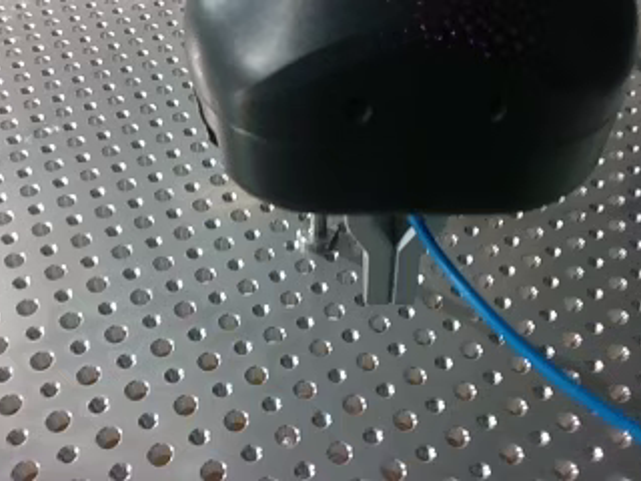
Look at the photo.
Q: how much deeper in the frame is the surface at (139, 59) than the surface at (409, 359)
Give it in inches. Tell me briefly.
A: Estimated 5.4 inches.
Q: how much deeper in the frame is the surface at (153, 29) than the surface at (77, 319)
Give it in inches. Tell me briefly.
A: Estimated 6.0 inches.
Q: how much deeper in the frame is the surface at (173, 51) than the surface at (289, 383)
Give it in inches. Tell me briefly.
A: Estimated 6.1 inches.
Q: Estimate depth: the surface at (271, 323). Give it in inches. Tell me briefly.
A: I'd estimate 10.1 inches.
